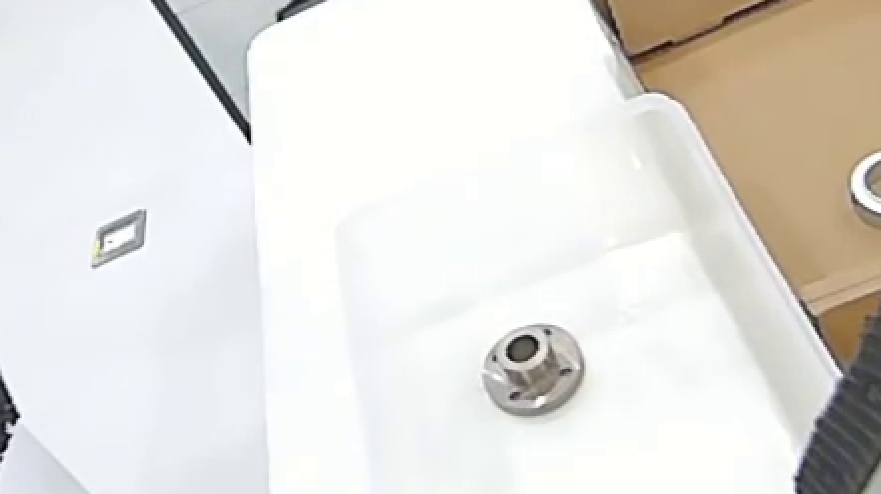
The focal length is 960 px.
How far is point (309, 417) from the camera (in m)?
0.570
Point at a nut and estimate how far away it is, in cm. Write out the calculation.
Location: (533, 367)
Edge pixels: (489, 391), (578, 347)
Size in the image = sqrt((578 - 489)^2 + (391 - 347)^2) = 99 px
Actual size: about 5.4 cm
Depth = focal length * actual size / size in the image = 960 * 5.4 / 99 = 52.4 cm
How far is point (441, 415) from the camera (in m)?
0.536
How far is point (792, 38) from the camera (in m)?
0.640
